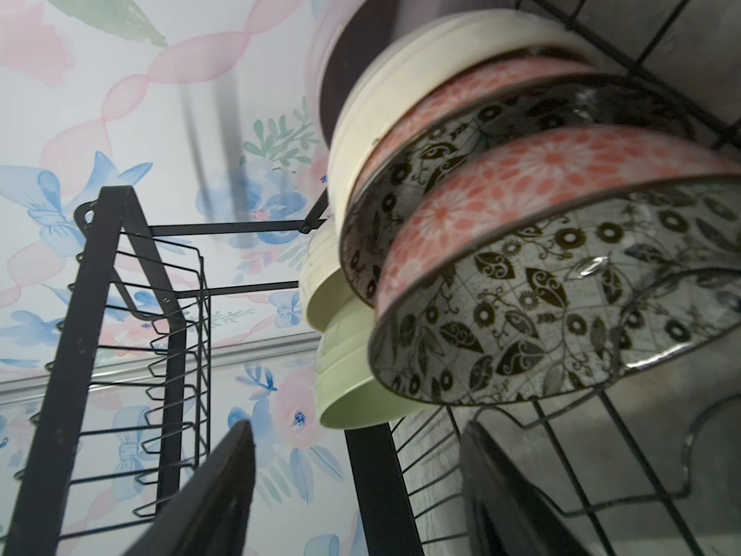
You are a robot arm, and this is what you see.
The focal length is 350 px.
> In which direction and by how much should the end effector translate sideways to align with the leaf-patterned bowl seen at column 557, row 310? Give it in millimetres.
92 millimetres to the right
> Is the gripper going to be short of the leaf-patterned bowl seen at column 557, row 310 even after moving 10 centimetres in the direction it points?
no
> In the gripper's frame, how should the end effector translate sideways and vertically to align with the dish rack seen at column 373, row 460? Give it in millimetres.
12 millimetres to the right, 261 millimetres down
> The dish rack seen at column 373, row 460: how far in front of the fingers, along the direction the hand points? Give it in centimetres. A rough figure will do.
17 centimetres
